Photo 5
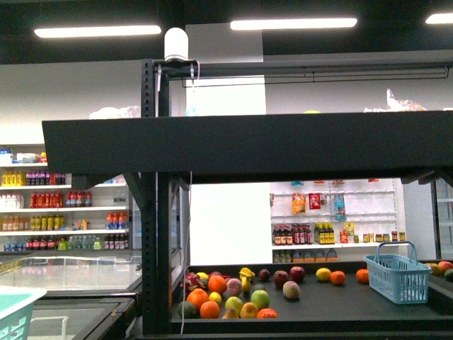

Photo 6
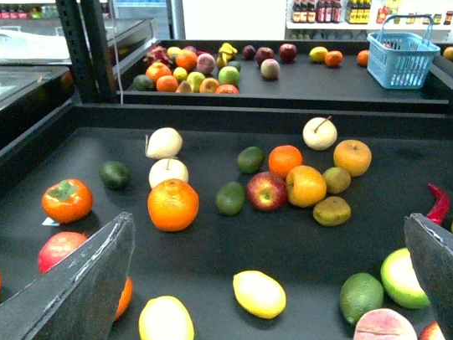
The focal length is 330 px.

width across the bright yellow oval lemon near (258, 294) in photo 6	5.9 cm.
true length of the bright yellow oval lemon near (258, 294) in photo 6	9.0 cm.
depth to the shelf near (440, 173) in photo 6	83.2 cm.
